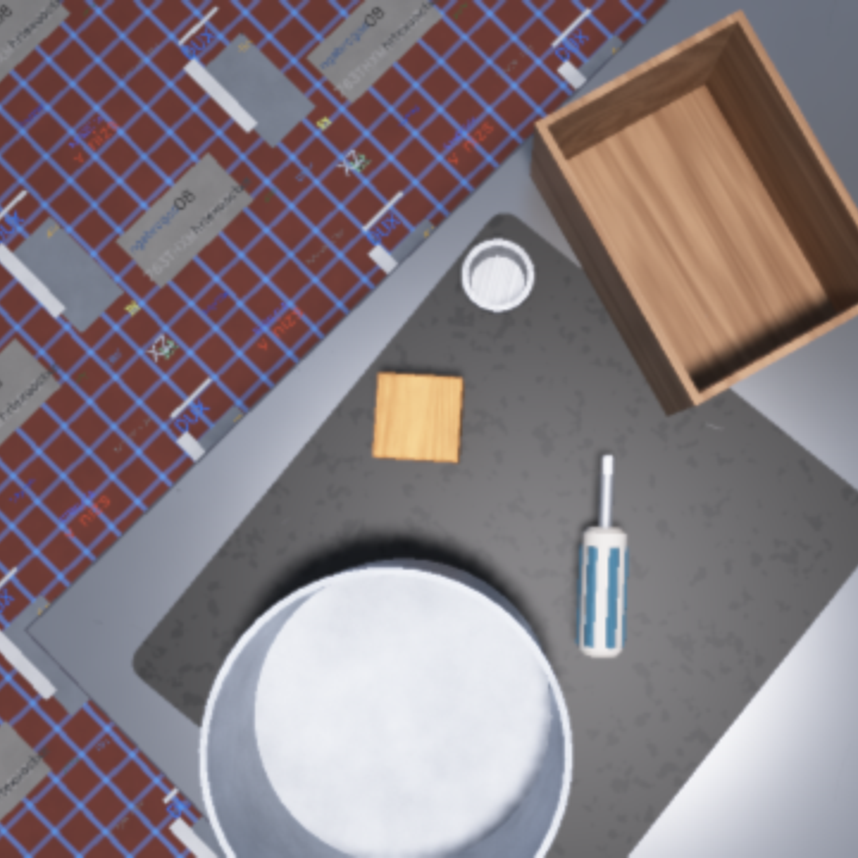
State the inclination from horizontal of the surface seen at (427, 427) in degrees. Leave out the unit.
0
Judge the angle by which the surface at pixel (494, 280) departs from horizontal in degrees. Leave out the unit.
0
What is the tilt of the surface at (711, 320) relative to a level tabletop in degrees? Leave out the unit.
0
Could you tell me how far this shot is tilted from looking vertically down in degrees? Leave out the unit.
5
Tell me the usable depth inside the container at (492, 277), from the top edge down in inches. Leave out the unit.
0.9
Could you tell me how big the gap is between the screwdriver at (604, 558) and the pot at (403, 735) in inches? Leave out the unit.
0.7
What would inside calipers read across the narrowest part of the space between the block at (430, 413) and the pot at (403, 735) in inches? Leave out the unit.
2.1
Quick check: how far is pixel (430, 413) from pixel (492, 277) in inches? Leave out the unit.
3.7
